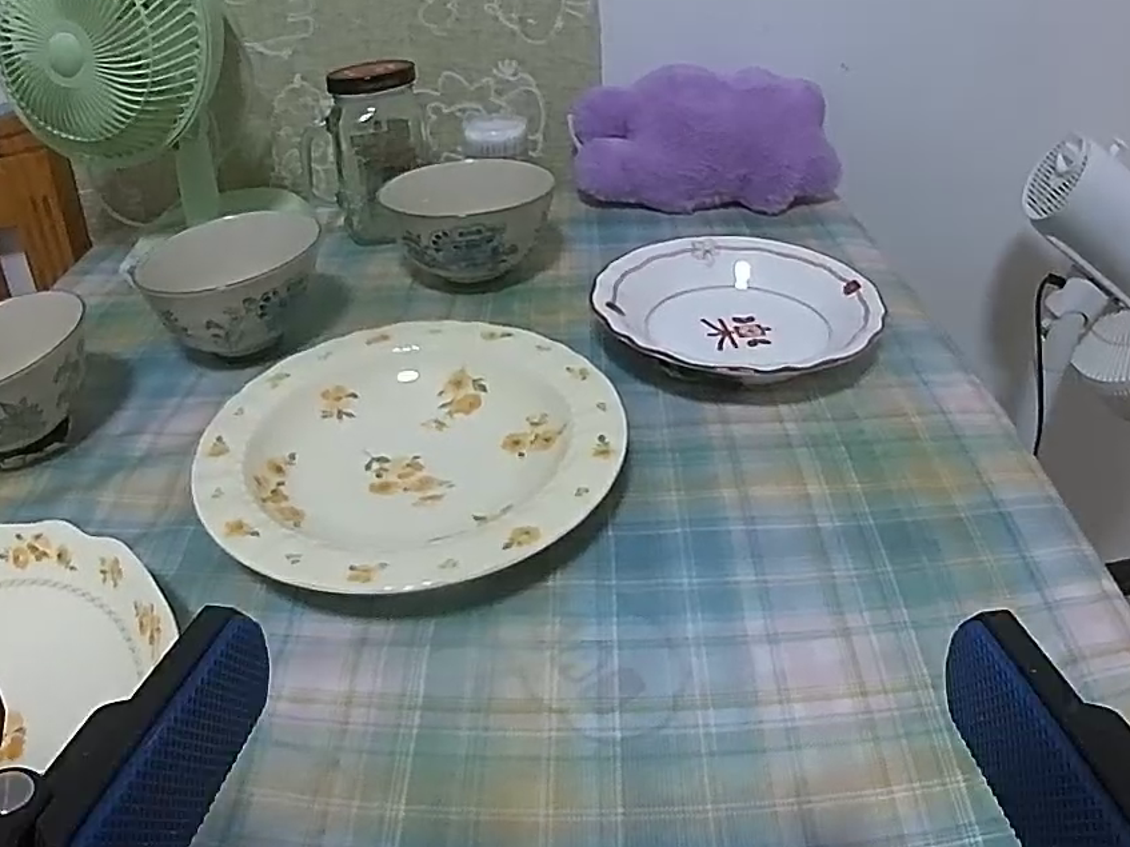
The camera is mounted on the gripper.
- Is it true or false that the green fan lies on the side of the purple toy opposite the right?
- True
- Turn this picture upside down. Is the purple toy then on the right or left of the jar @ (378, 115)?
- Left
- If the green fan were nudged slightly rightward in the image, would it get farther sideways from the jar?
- No
